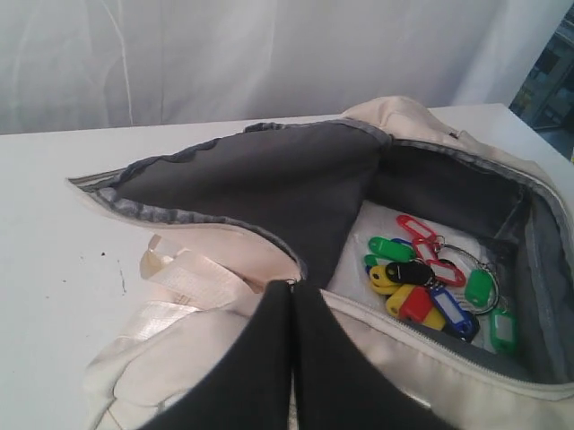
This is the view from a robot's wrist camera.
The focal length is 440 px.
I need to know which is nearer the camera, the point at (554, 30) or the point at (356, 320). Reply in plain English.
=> The nearer one is the point at (356, 320).
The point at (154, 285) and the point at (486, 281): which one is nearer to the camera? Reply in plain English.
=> The point at (154, 285), by the look of it.
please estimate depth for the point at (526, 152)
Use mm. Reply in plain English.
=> That's 825 millimetres.
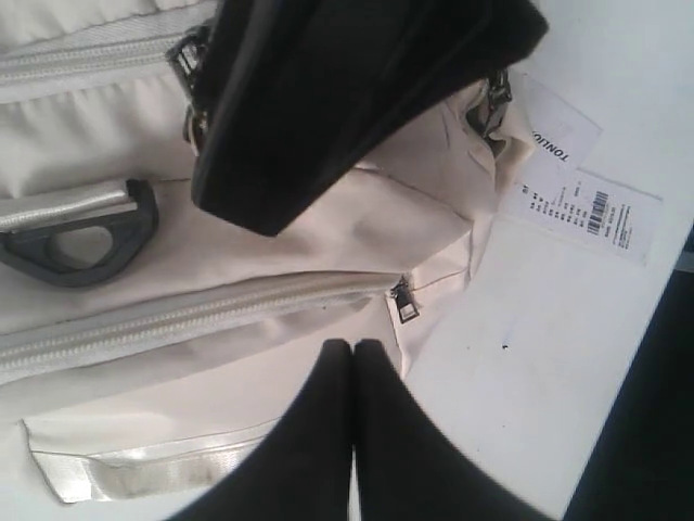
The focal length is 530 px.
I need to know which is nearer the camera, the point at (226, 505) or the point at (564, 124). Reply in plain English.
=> The nearer one is the point at (226, 505).
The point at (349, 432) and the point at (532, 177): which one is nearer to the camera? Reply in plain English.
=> The point at (349, 432), by the look of it.
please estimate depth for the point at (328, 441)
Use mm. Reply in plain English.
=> That's 77 millimetres.
